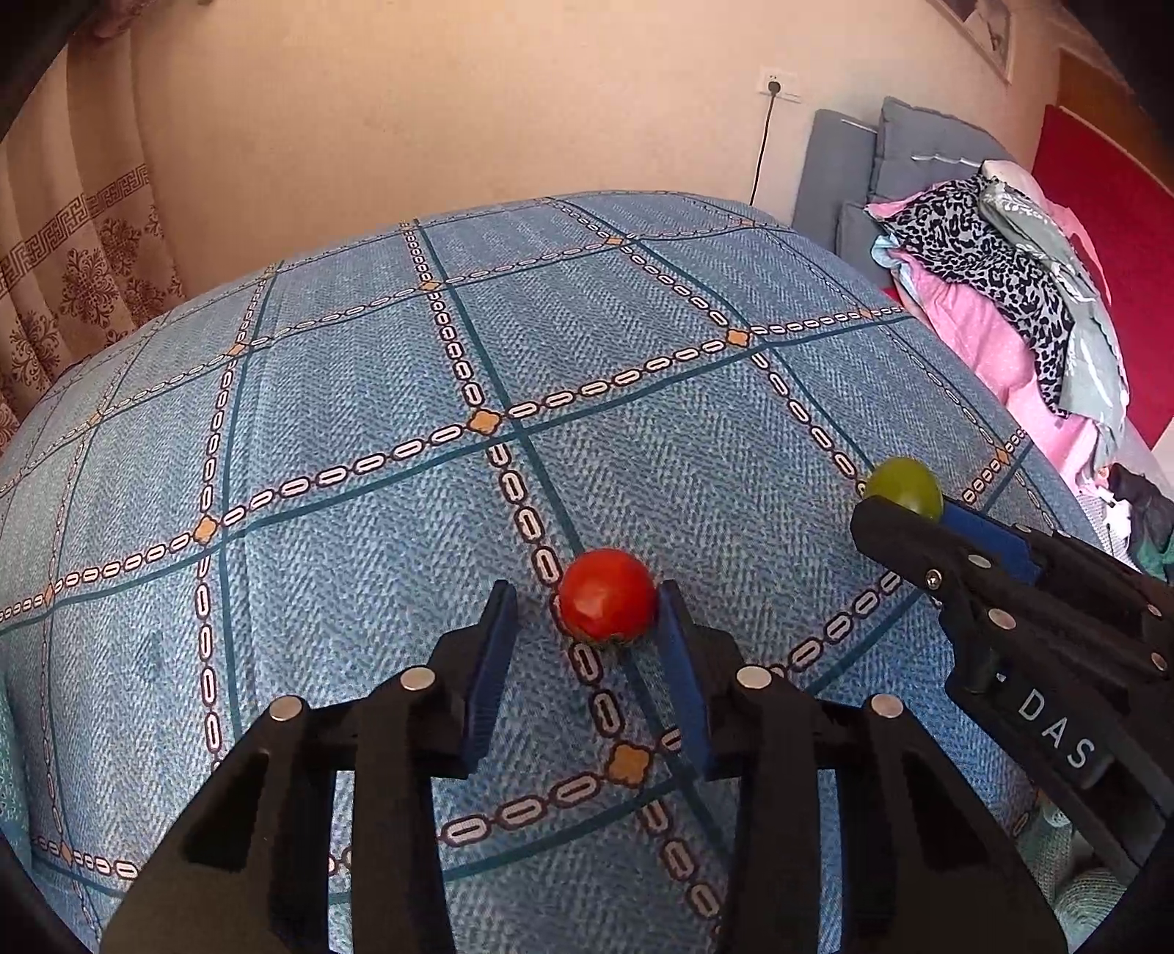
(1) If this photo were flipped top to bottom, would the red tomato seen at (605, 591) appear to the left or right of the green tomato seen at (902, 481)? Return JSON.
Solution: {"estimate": "left"}
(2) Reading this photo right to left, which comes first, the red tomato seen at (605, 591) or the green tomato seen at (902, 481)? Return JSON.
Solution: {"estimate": "the green tomato"}
